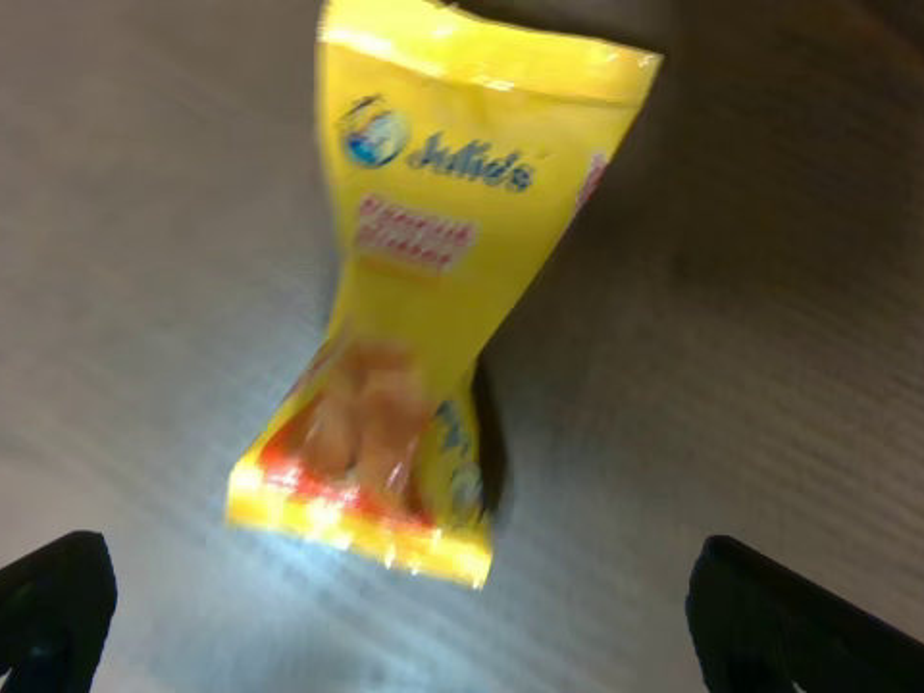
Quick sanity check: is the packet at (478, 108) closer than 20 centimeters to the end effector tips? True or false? true
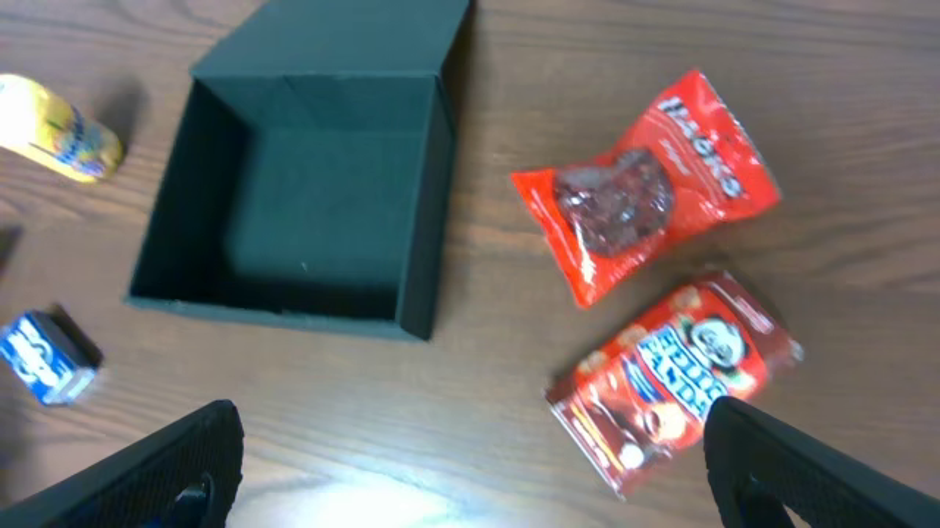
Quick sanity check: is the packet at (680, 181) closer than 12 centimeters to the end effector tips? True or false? false
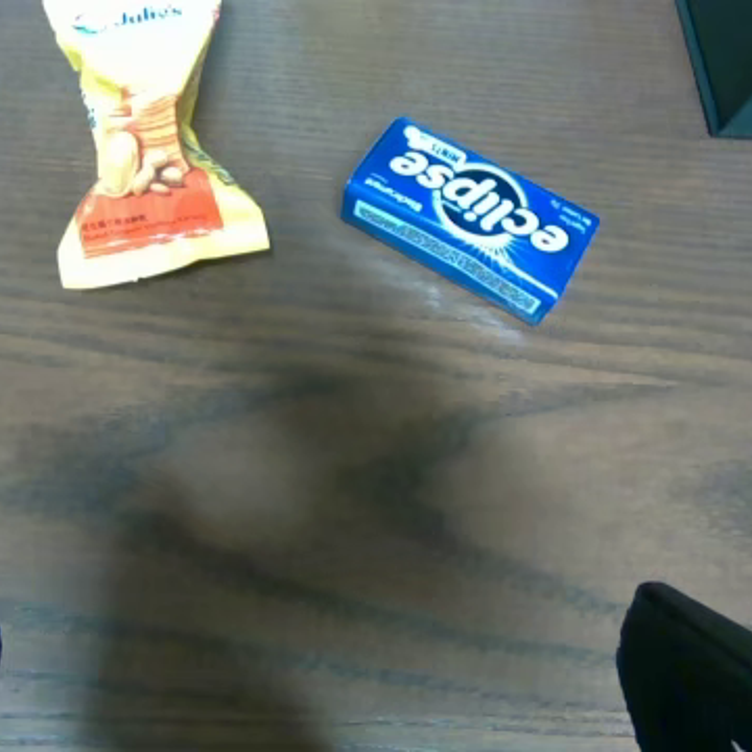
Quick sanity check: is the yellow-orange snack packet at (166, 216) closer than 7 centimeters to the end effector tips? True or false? false
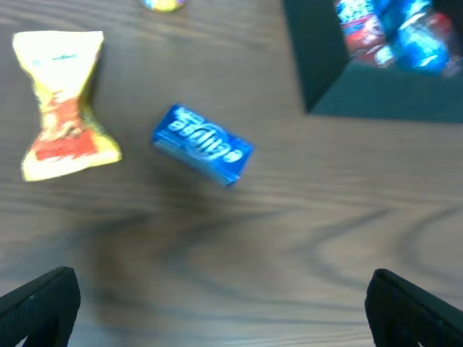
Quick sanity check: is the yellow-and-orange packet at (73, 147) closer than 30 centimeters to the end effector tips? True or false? true
